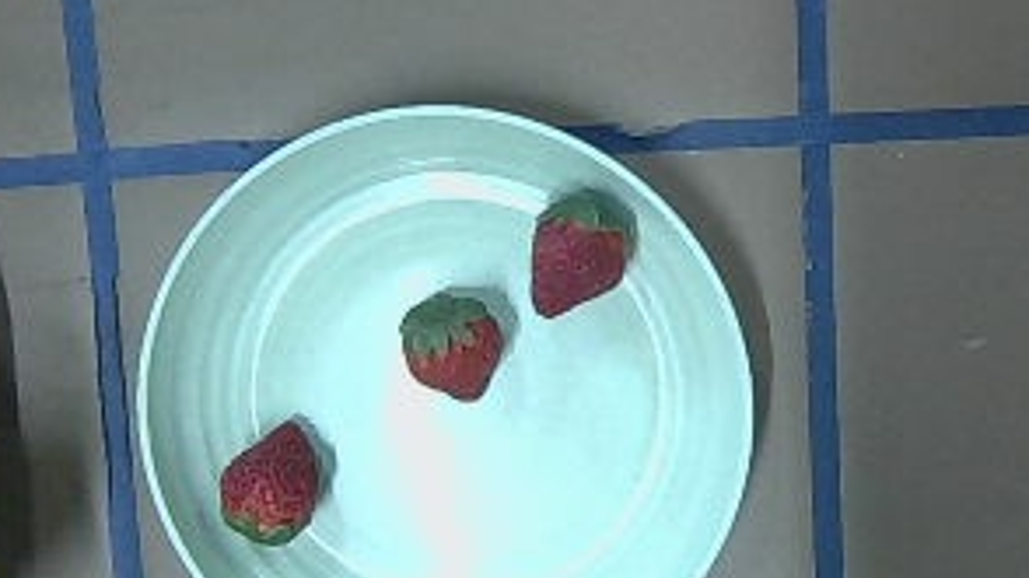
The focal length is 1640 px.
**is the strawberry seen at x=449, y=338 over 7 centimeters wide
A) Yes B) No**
B

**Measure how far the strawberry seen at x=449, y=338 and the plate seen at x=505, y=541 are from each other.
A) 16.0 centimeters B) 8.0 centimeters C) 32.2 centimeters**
B

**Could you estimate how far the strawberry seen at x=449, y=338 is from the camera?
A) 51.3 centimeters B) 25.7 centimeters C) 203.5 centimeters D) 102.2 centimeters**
A

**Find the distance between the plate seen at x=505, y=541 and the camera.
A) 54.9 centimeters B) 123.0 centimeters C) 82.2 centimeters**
A

